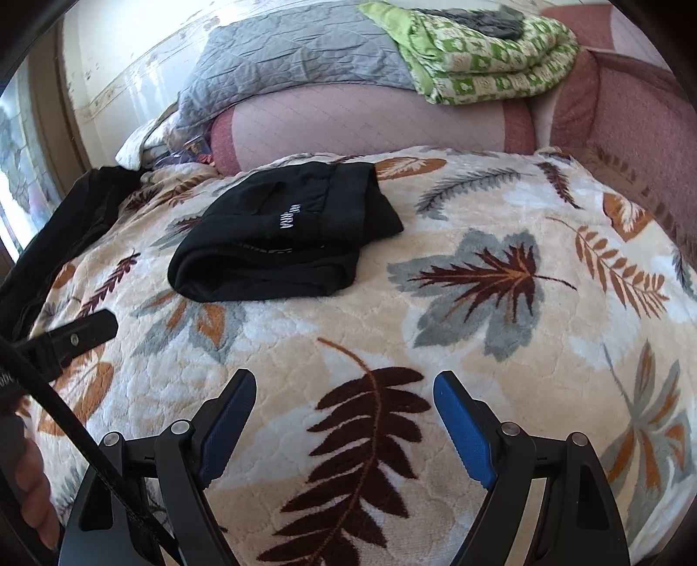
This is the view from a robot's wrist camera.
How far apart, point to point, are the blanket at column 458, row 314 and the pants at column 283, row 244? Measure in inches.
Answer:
5.3 inches.
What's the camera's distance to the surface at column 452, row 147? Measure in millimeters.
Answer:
470 millimeters.
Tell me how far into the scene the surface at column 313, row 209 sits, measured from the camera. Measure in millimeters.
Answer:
220 millimeters.
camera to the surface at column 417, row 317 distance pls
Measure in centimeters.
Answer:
17.6 centimeters.
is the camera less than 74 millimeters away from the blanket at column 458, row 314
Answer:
No.
